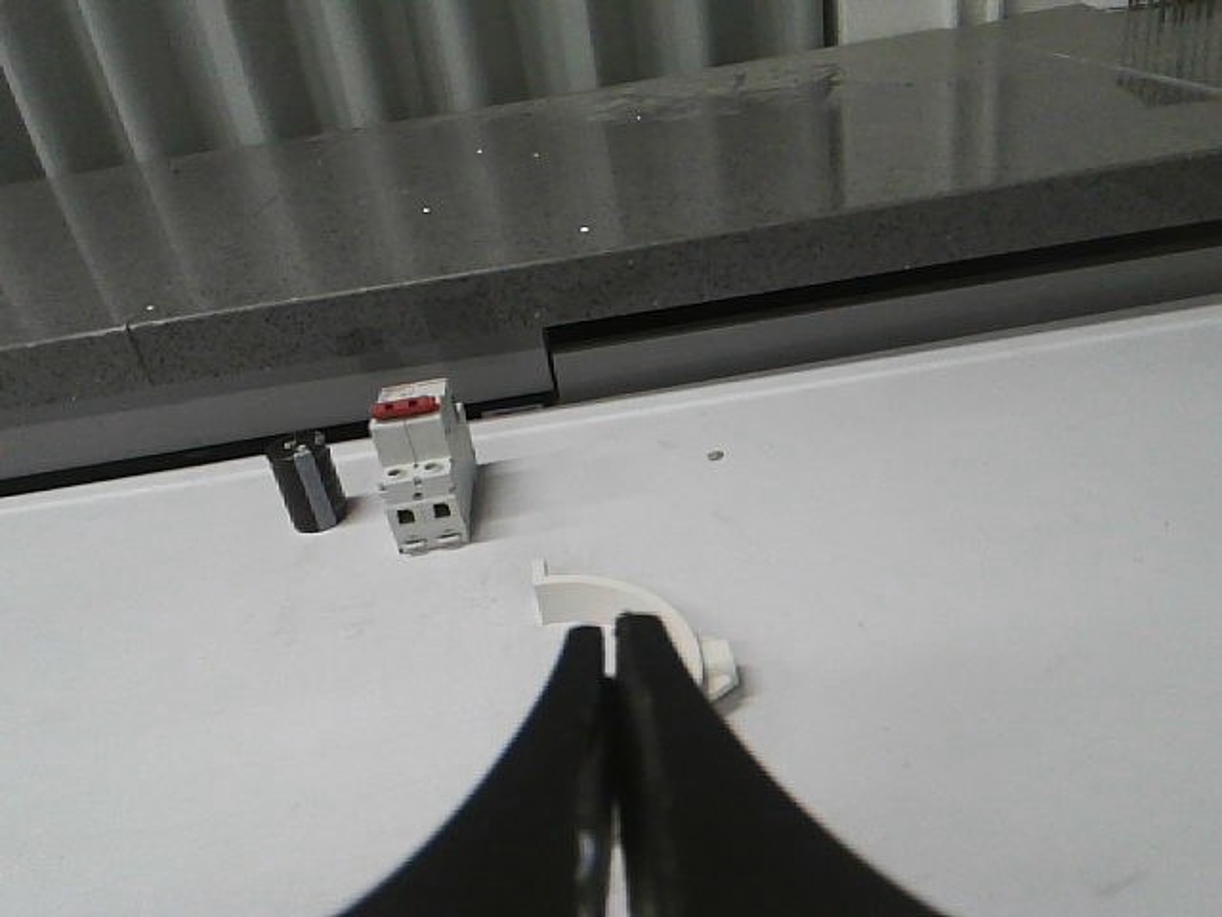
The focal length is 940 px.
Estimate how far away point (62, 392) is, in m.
0.557
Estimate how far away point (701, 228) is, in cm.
54.2
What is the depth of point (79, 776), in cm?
36.4
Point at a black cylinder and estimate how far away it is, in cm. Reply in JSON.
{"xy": [308, 484], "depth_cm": 48.2}
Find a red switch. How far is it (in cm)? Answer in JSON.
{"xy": [407, 407], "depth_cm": 45.0}
